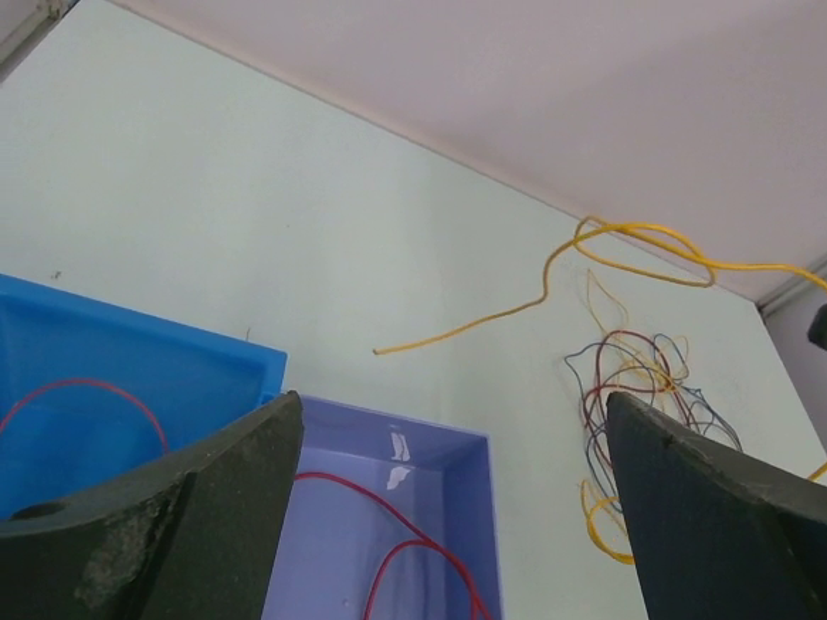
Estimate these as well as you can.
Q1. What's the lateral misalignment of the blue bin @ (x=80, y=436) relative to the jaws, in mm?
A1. Left: 237 mm

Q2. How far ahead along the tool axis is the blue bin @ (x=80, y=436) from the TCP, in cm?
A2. About 9.4 cm

